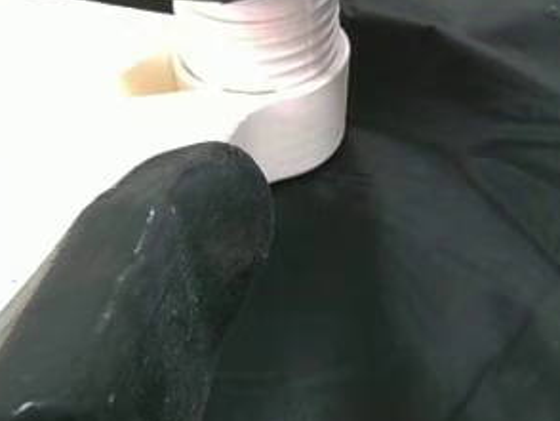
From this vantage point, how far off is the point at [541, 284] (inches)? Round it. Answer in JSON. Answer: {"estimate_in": 9}
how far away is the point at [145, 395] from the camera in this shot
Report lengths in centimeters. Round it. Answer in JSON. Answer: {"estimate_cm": 7}
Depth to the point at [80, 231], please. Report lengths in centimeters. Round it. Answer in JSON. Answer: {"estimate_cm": 8}
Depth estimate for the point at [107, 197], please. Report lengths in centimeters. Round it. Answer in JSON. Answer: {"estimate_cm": 9}
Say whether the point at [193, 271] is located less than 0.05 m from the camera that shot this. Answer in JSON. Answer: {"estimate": false}
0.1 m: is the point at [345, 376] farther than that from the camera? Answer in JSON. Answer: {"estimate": true}
